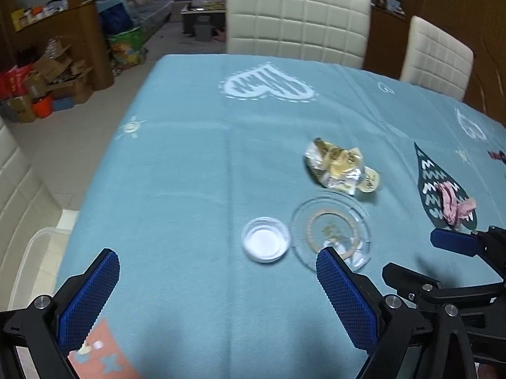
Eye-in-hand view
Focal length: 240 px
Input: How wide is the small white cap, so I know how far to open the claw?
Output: 1.7 in
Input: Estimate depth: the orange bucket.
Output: 65.8 in
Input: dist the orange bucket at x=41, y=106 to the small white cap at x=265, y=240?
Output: 91.0 in
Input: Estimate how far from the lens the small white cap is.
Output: 8.1 in
